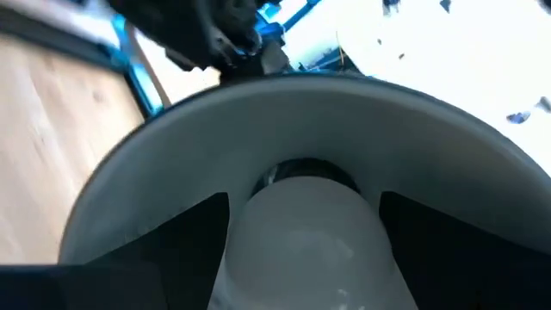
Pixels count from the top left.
Query: How far apart are the lightbulb near [303, 237] and the surface at [152, 238] in real space, point to point?
Result: 0.046 m
Query: the depth at the surface at [250, 55]?
Result: 0.200 m
Query: distance from the surface at [460, 289] to the surface at [26, 34]?
Result: 0.655 m
Query: distance from camera to the lightbulb near [303, 237]?
Result: 0.092 m
